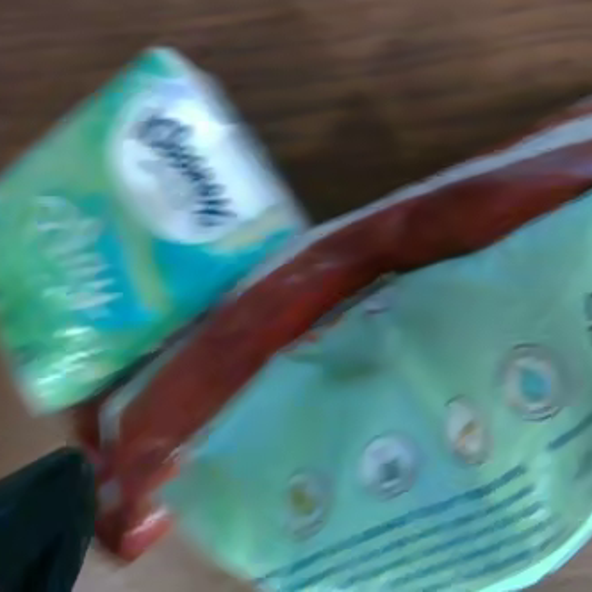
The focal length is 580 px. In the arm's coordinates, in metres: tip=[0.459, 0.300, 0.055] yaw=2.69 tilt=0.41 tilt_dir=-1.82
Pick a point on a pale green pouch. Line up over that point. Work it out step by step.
Pale green pouch: at (503, 394)
Going straight down, the gripper lands at: (377, 463)
Error right in the picture ≈ 0.022 m
Error up in the picture ≈ 0.014 m
Picture right, in the arm's axes = (cos(yaw), sin(yaw)) = (cos(2.69), sin(2.69)) = (-0.900, 0.436)
Picture up, in the arm's axes = (-sin(yaw), cos(yaw)) = (-0.436, -0.900)
Move = error right × picture right + error up × picture up = 0.022 × (-0.900, 0.436) + 0.014 × (-0.436, -0.900) = (-0.026, -0.003) m
New position = tip + move = (0.459, 0.300) + (-0.026, -0.003) = (0.433, 0.297) m
Length of the move = √((-0.026)² + (-0.003)²) = 0.026 m
Already lined up (within 0.02 m)? 0.026 ≥ 0.02, so no
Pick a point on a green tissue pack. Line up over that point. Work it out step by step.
Green tissue pack: at (102, 218)
Going straight down, the gripper lands at: (377, 463)
Error right in the picture ≈ -0.065 m
Error up in the picture ≈ 0.045 m
Picture right, in the arm's axes = (cos(yaw), sin(yaw)) = (cos(2.69), sin(2.69)) = (-0.900, 0.436)
Picture up, in the arm's axes = (-sin(yaw), cos(yaw)) = (-0.436, -0.900)
Move = error right × picture right + error up × picture up = -0.065 × (-0.900, 0.436) + 0.045 × (-0.436, -0.900) = (0.039, -0.069) m
New position = tip + move = (0.459, 0.300) + (0.039, -0.069) = (0.498, 0.231) m
Length of the move = √(0.039² + (-0.069)²) = 0.079 m
Already lined up (within 0.02 m)? 0.079 ≥ 0.02, so no
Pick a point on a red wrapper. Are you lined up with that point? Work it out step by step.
Red wrapper: at (327, 280)
Going straight down, the gripper lands at: (377, 463)
Error right in the picture ≈ -0.012 m
Error up in the picture ≈ 0.032 m
Picture right, in the arm's axes = (cos(yaw), sin(yaw)) = (cos(2.69), sin(2.69)) = (-0.900, 0.436)
Picture up, in the arm's axes = (-sin(yaw), cos(yaw)) = (-0.436, -0.900)
Move = error right × picture right + error up × picture up = -0.012 × (-0.900, 0.436) + 0.032 × (-0.436, -0.900) = (-0.003, -0.034) m
New position = tip + move = (0.459, 0.300) + (-0.003, -0.034) = (0.456, 0.266) m
Length of the move = √((-0.003)² + (-0.034)²) = 0.034 m
Lined up (within 0.02 m)? 0.034 ≥ 0.02, so no
